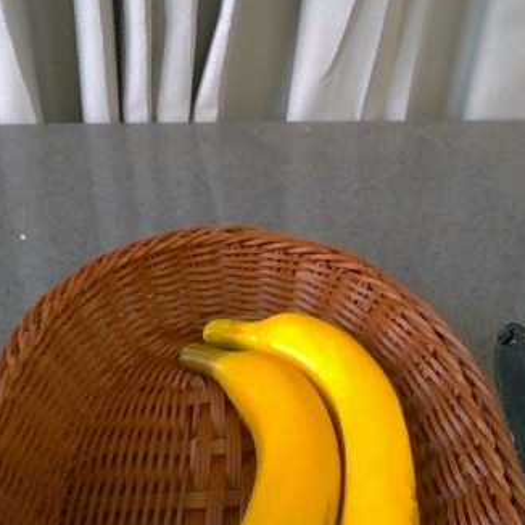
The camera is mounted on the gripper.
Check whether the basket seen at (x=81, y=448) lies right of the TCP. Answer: No.
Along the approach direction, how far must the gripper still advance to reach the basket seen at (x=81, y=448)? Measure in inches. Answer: 5.9 in.
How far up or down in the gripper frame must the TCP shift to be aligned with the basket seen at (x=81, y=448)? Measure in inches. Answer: Down 8.4 in.
